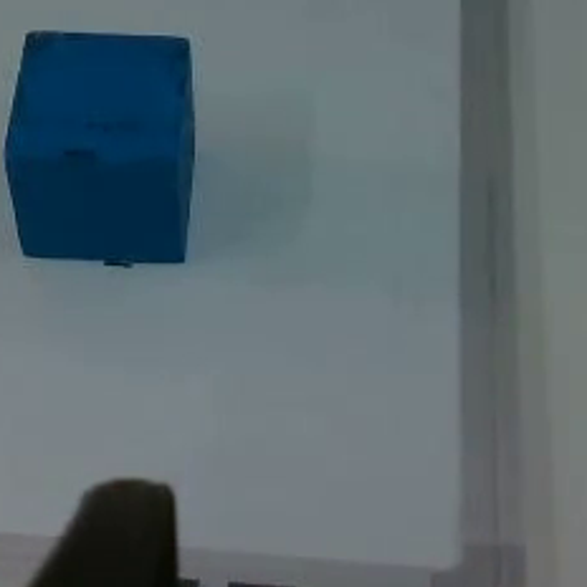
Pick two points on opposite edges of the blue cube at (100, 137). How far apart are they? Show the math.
Actual size ≈ 6.8 cm
Opposite edges: (96, 261), (104, 33)
Size in pixels = √((104 − 96)² + (261 − 33)²) = 228 px
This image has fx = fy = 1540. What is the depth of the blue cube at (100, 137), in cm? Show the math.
Distance = focal length × actual size ÷ size in pixels = 1540 × 6.8 ÷ 228 = 45.9 cm
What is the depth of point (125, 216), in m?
0.446
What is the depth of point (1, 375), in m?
0.441
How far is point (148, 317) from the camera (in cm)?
45.3
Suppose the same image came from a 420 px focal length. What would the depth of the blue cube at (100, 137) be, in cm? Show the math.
Distance = focal length × actual size ÷ size in pixels = 420 × 6.8 ÷ 228 = 12.5 cm
